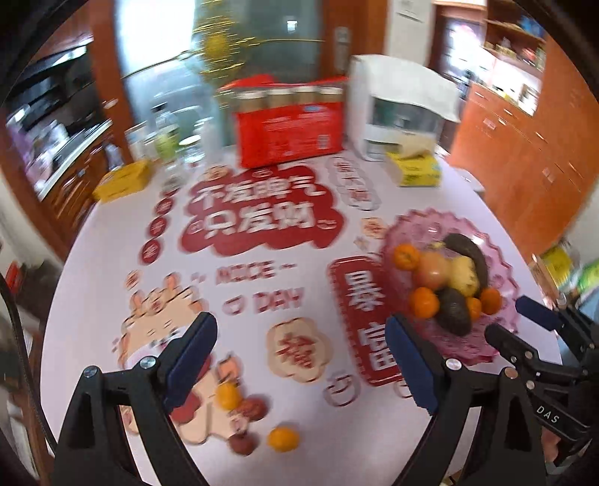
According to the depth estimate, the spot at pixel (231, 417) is 0.226 m from the camera.
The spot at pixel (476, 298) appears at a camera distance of 0.279 m.
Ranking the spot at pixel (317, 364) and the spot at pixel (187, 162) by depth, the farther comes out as the spot at pixel (187, 162).
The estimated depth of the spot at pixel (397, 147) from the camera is 0.523 m.
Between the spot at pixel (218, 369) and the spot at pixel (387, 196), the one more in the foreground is the spot at pixel (218, 369).
